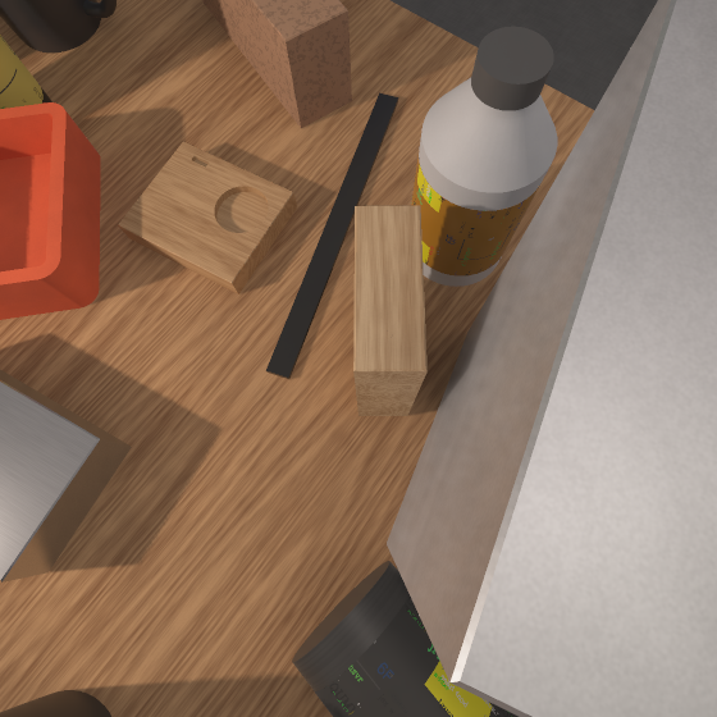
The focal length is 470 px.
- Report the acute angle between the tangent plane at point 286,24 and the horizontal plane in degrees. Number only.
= 0
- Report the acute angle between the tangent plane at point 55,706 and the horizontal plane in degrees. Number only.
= 83
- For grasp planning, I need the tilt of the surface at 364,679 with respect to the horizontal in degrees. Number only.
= 11
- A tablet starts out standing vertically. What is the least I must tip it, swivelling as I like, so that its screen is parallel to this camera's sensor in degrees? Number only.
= 73
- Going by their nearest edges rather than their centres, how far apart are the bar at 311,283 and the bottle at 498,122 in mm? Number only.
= 40
